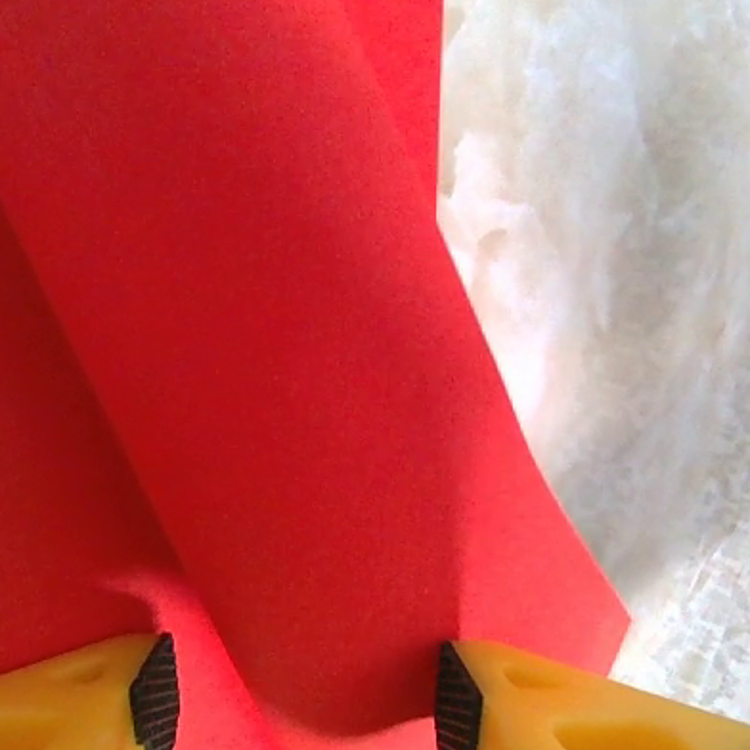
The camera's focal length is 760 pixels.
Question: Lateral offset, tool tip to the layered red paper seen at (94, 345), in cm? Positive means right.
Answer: -2.1

